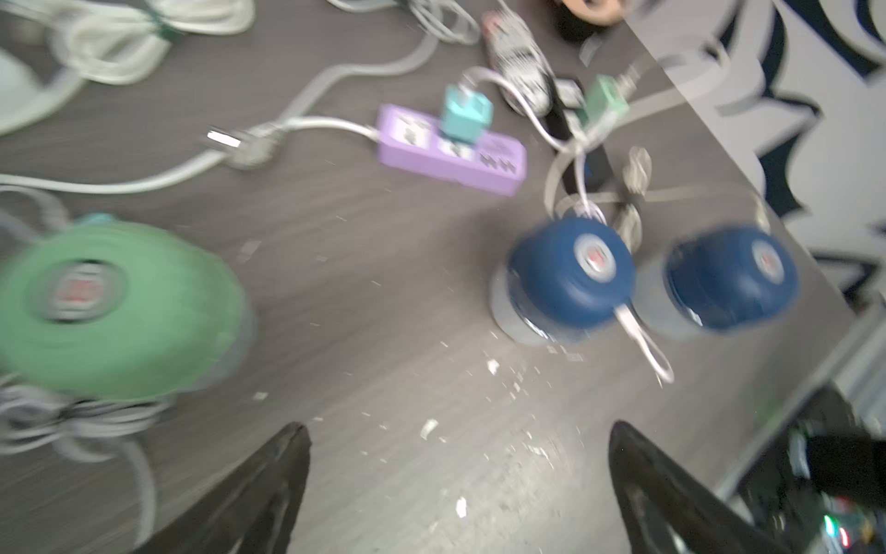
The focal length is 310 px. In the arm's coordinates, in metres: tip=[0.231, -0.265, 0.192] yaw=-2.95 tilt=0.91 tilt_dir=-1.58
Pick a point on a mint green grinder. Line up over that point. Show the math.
Mint green grinder: pixel (105, 307)
Where the gripper would land: (398, 424)
Offset right in the image ≈ -0.148 m
Offset up in the image ≈ 0.050 m
Image right, in the arm's axes = (cos(yaw), sin(yaw)) = (cos(-2.95), sin(-2.95)) = (-0.982, -0.190)
Image up, in the arm's axes = (-sin(yaw), cos(yaw)) = (0.190, -0.982)
Move = offset right × image right + offset up × image up = -0.148 × (-0.982, -0.190) + 0.050 × (0.190, -0.982) = (0.155, -0.021) m
Target = tip + move = (0.231, -0.265) + (0.155, -0.021) = (0.386, -0.286) m
Distance to move = √(0.155² + (-0.021)²) = 0.156 m
Lined up before moving (within 0.02 m)? 0.156 ≥ 0.02, so no
